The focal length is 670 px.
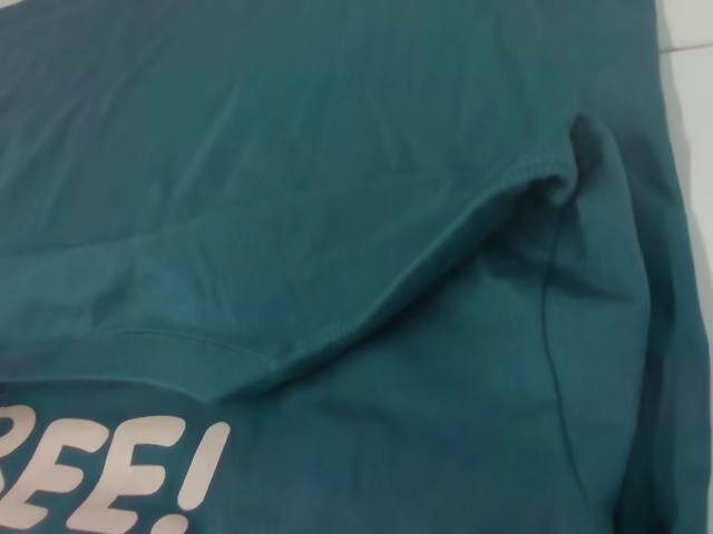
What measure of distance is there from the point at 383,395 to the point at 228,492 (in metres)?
0.069

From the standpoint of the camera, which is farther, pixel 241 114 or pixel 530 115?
pixel 241 114

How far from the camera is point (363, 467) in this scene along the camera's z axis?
0.791ft

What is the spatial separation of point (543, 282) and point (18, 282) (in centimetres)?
27.6

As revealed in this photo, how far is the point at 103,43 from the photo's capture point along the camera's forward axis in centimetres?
46.8

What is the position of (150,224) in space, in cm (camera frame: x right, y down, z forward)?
(-11.2, -2.4, 35.6)

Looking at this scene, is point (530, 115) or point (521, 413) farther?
point (530, 115)

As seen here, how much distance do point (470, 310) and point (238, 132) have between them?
17.9 centimetres

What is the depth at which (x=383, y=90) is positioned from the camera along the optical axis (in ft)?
1.134

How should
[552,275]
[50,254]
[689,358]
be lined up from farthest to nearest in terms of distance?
[50,254] > [552,275] > [689,358]

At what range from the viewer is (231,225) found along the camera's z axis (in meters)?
0.333

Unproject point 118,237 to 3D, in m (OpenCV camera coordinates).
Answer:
(-0.130, -0.017, 0.360)

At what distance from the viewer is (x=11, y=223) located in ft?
1.317

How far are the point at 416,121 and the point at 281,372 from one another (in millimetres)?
138

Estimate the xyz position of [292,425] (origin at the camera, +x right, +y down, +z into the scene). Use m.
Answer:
(-0.028, 0.061, 0.262)

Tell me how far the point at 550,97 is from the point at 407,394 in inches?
5.96

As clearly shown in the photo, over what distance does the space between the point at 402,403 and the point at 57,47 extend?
39.5 centimetres

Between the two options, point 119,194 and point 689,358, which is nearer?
point 689,358

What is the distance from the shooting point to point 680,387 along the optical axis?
0.221 meters

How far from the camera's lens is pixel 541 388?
234 millimetres

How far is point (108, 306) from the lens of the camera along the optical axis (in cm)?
33.6

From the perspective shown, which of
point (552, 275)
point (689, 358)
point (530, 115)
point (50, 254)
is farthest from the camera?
point (50, 254)

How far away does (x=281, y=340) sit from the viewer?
28.6 centimetres
